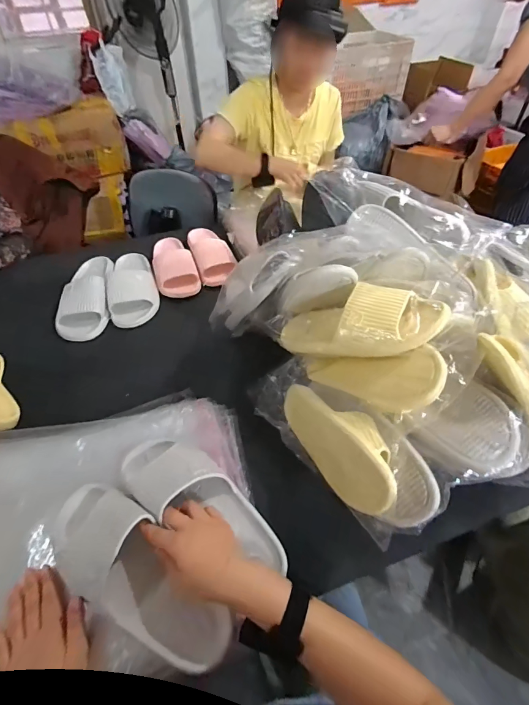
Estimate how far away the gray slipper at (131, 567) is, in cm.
43.0
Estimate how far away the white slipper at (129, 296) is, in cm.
87.0
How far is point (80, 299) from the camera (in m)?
0.82
